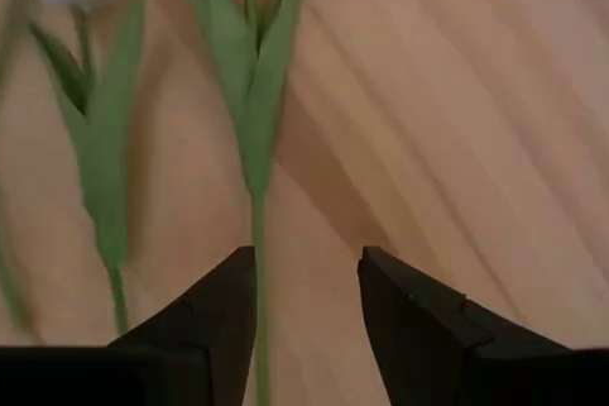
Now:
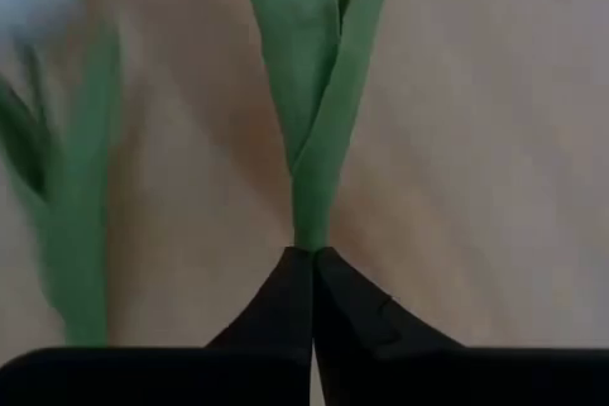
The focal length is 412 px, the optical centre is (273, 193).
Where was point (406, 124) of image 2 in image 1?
[363, 50]
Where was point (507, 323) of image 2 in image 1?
[467, 231]
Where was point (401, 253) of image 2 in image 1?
[363, 164]
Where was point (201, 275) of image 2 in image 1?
[186, 182]
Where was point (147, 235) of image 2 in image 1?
[141, 148]
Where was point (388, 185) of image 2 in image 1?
[349, 103]
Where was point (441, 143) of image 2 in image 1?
[395, 66]
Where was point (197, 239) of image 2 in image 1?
[183, 151]
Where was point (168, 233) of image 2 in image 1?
[159, 145]
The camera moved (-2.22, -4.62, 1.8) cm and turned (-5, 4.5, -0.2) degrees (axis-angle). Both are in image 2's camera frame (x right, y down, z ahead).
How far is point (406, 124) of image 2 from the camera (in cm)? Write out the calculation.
Same point in image 1: (363, 50)
Lens distortion: small
Corrected for the turn = (363, 50) rotated by (5, -4.5, 0.2) degrees = (333, 11)
Disparity in y = 11 - 124 = -113 px
Pixels from centre = 11 - 193 = -182 px
Depth = (focal length × move down - pixels from centre × move ahead) / disparity = (412 × (-4.62) - (-182) × 1.8) / (-113) = (-1903.44 - (-327.6)) / (-113) = -1575.84 / (-113) = 13.9 cm
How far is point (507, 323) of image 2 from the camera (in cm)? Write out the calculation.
Same point in image 1: (467, 231)
Lens distortion: small
Corrected for the turn = (467, 231) rotated by (5, -4.5, 0.2) degrees = (428, 195)
Disparity in y = 195 - 323 = -128 px
Pixels from centre = 195 - 193 = 2 px
Depth = (focal length × move down - pixels from centre × move ahead) / disparity = (412 × (-4.62) - 2 × 1.8) / (-128) = (-1903.44 - 3.6) / (-128) = -1907.04 / (-128) = 14.9 cm
